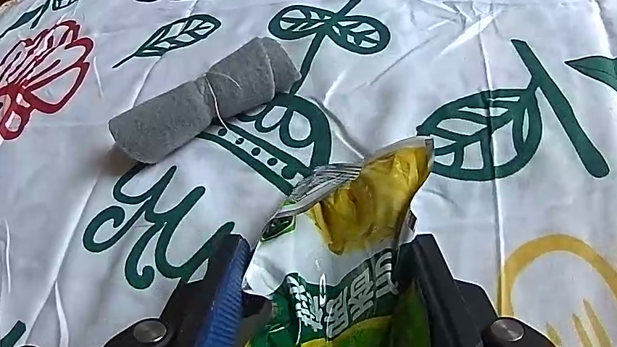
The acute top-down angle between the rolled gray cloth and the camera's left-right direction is 25 degrees.
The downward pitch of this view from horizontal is 51 degrees.
